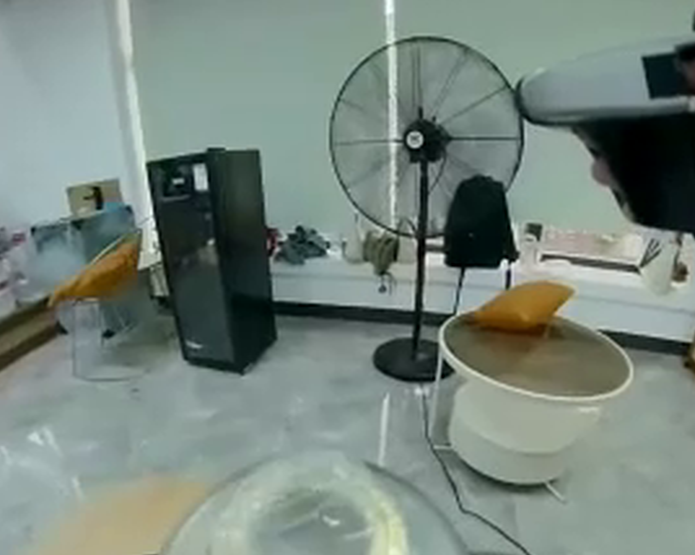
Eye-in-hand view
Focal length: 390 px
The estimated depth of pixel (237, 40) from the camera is 2.4 m.
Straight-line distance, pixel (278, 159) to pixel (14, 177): 2.5 m.
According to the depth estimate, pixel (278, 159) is 2.6 m from the camera.
